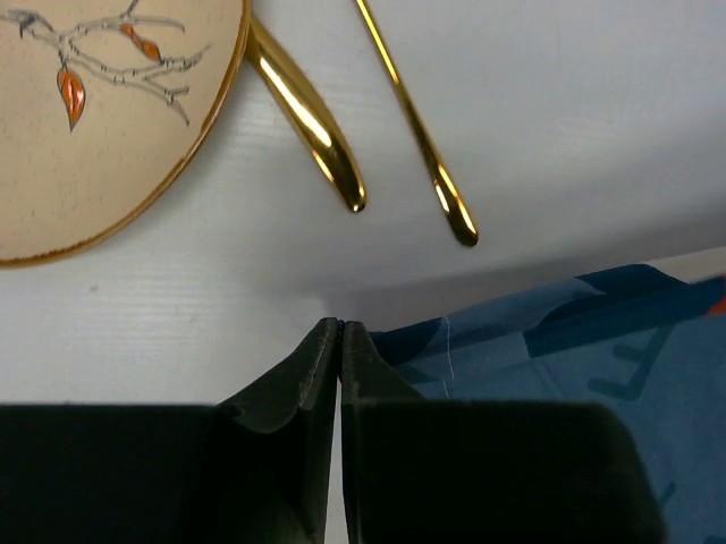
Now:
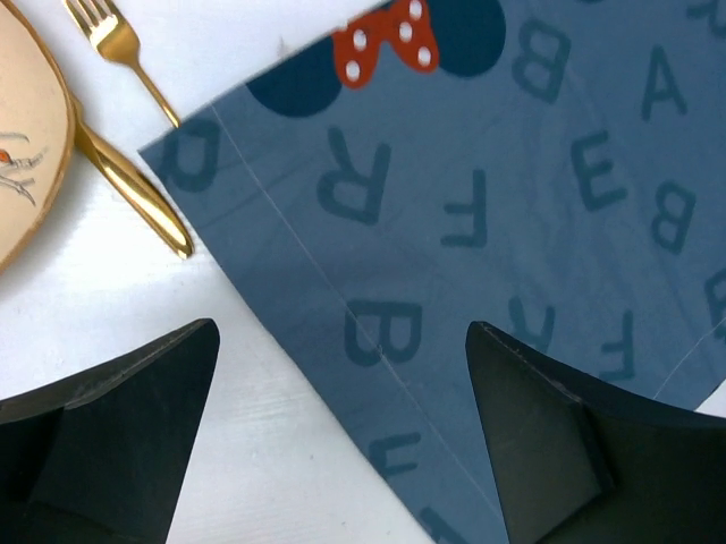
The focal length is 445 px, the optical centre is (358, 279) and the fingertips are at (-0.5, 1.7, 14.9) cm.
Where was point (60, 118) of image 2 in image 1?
[233, 3]
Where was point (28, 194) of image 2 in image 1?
[180, 107]
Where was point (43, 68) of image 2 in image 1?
out of view
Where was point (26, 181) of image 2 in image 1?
[179, 90]
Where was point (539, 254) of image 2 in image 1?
out of view
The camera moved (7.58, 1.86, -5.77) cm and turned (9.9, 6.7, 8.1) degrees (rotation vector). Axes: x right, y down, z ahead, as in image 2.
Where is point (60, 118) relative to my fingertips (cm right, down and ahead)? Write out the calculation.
Same point in image 1: (233, 3)
Lens distortion: small
Without the rotation = (233, 3) rotated by (-9.9, -6.7, -8.1) degrees = (156, 113)
Parallax in x = 156 - 60 = 96 px
Pixels from centre = 156 - 358 = -202 px
Depth = (focal length * move right - pixels from centre * move ahead) / parallax = (445 * 7.58 - (-202) * (-5.77)) / 96 = (3373.1 - 1165.54) / 96 = 2207.56 / 96 = 23.0 cm
Right of the camera: about -15.7 cm
Down from the camera: about -8.4 cm
From the fingertips = (right, down, depth) - fingertips = (-15.7, -8.4, 23.0) - (-0.5, 1.7, 14.9) = (-15.2, -10.1, 8.1) cm
Would closing now pinch that exact spot? no
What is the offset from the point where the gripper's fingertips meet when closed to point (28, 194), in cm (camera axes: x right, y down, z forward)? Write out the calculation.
Same point in image 1: (180, 107)
Lens distortion: small
Without the rotation = (180, 107) rotated by (-9.9, -6.7, -8.1) degrees = (109, 213)
Parallax in x = 109 - 28 = 81 px
Pixels from centre = 109 - 358 = -249 px
Depth = (focal length * move right - pixels from centre * move ahead) / parallax = (445 * 7.58 - (-249) * (-5.77)) / 81 = (3373.1 - 1436.73) / 81 = 1936.37 / 81 = 23.9 cm
Right of the camera: about -18.0 cm
Down from the camera: about -4.6 cm
From the fingertips = (right, down, depth) - fingertips = (-18.0, -4.6, 23.9) - (-0.5, 1.7, 14.9) = (-17.5, -6.3, 9.0) cm
Would closing now pinch that exact spot? no
